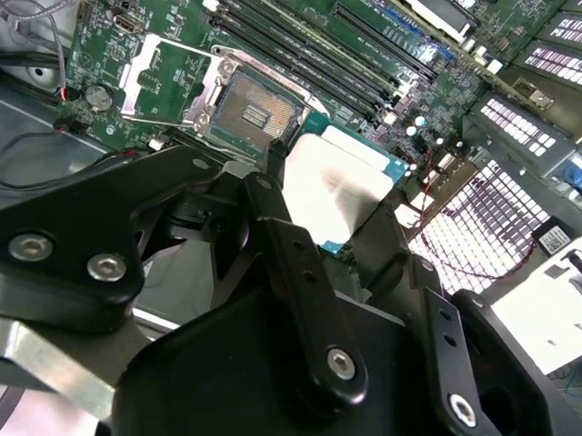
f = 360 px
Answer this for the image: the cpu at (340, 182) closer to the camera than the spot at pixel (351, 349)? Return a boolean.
false

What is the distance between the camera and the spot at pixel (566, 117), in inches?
7.7 in

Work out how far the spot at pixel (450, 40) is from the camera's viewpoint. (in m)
0.193 m

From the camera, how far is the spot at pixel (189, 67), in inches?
10.6 in

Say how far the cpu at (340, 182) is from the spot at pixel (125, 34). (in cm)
21.4 cm

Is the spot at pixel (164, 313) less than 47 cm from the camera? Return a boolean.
true

